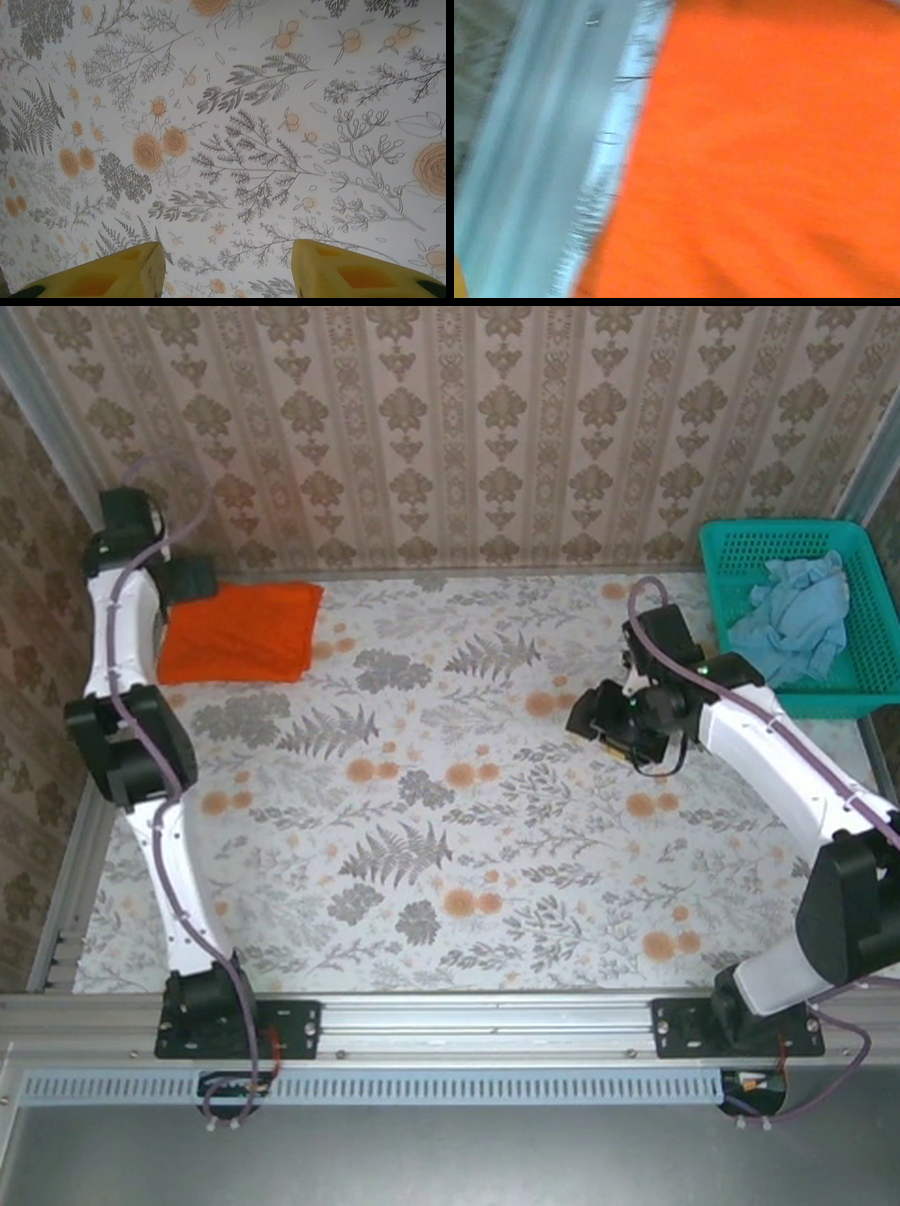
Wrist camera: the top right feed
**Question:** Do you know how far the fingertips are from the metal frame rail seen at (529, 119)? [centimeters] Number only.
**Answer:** 19.4

